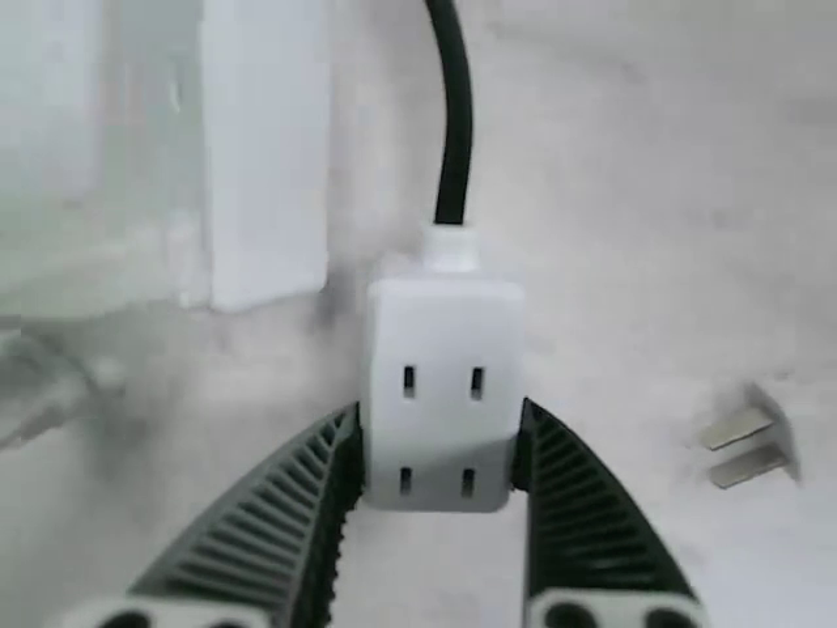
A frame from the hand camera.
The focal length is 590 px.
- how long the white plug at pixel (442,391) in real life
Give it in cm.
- 5.2 cm.
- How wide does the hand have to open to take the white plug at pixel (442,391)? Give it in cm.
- Probably around 2.7 cm.
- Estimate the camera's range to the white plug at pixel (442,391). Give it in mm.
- 104 mm.
